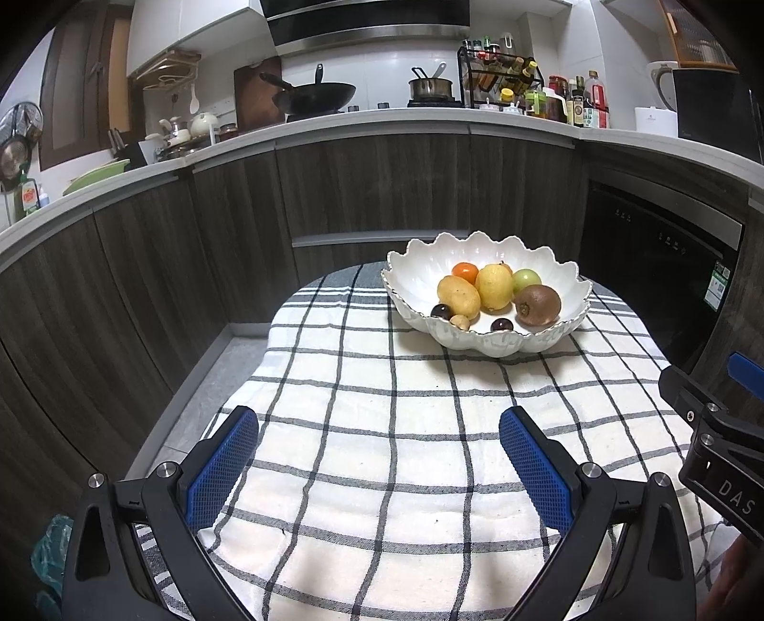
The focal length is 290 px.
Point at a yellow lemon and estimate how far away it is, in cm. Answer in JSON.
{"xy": [495, 286], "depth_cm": 35.4}
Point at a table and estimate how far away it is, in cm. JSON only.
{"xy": [318, 398], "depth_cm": 28.4}
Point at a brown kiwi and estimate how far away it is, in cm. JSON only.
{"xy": [537, 305], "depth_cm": 31.9}
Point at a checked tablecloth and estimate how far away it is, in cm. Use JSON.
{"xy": [382, 429], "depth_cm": 25.0}
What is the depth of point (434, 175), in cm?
77.3
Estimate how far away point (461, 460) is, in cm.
21.4
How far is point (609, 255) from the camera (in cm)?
63.3
